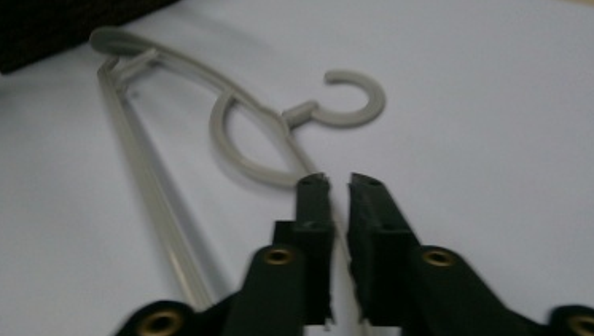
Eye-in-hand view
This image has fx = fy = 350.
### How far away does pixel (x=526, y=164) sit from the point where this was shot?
approximately 21.3 cm

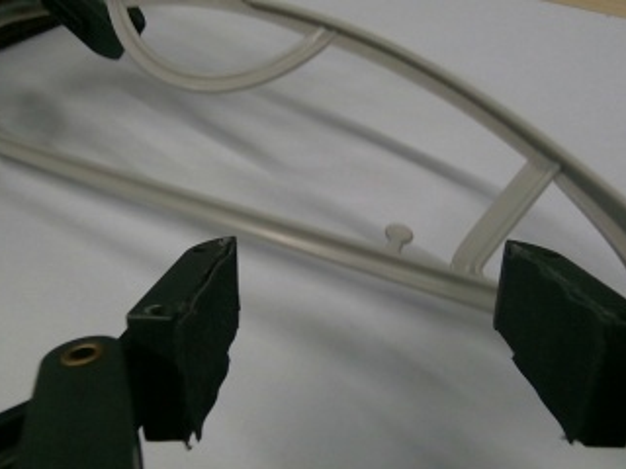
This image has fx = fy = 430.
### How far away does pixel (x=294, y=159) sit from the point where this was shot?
approximately 25.0 cm

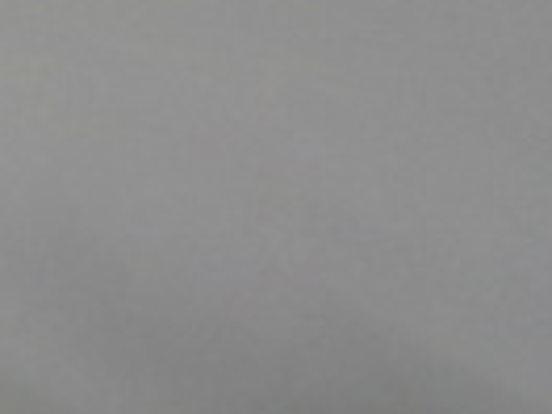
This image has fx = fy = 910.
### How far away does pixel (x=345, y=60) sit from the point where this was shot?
approximately 24.3 cm

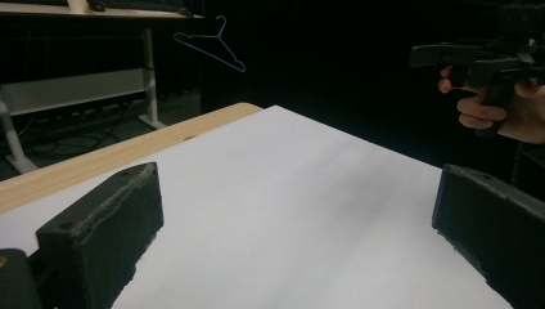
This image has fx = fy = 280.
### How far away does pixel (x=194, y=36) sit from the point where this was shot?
approximately 159.9 cm

